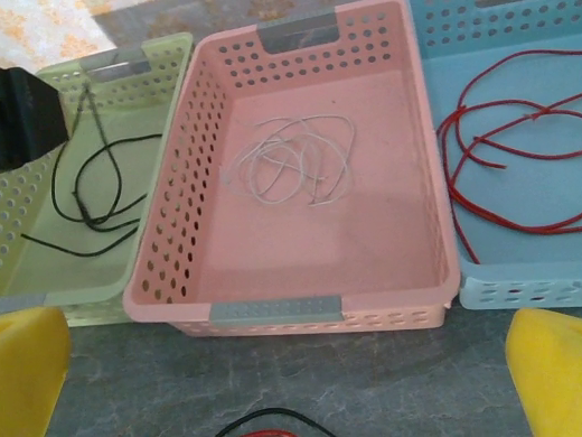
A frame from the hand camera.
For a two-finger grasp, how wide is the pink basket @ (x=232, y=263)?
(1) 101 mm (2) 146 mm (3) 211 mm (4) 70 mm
3
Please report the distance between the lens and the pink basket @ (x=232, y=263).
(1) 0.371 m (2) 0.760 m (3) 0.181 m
1
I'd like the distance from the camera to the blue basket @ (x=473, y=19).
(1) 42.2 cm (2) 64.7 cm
1
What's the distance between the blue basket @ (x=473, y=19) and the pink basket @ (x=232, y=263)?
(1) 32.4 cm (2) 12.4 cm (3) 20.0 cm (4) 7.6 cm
1
